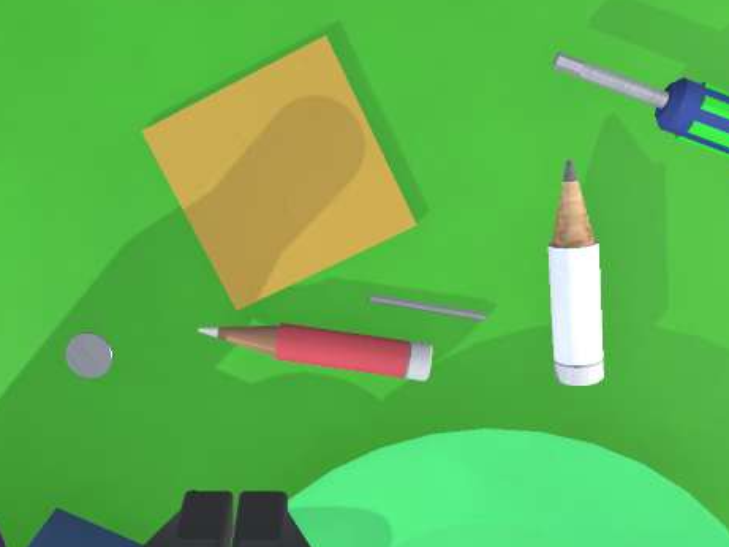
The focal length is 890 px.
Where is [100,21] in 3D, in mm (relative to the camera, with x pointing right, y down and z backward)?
(-101, -97, -339)

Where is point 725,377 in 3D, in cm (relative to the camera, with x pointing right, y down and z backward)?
(14.5, 4.2, -36.7)

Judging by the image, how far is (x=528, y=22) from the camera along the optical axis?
1.108 ft

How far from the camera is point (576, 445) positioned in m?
0.348

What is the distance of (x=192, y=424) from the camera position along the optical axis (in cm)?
37.5

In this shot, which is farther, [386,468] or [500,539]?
[500,539]

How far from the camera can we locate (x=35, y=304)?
0.364m

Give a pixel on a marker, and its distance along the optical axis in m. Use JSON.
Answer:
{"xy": [332, 348], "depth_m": 0.351}

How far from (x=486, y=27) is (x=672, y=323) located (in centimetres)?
13.8

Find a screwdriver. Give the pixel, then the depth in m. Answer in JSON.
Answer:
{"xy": [725, 124], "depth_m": 0.325}

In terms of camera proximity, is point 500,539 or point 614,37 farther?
point 500,539

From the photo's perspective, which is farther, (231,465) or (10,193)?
(231,465)

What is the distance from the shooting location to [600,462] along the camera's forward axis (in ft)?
1.151

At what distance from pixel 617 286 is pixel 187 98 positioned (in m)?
0.185

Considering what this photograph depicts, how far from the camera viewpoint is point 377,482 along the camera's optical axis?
14.13 inches

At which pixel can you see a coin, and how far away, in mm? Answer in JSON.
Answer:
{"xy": [89, 354], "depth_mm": 366}

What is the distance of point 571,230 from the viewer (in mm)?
339

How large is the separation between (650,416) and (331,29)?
20.1 cm

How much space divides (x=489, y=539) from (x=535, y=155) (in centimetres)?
16.2

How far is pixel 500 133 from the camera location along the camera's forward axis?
0.347 metres

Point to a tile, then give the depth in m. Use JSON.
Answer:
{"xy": [280, 174], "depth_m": 0.348}
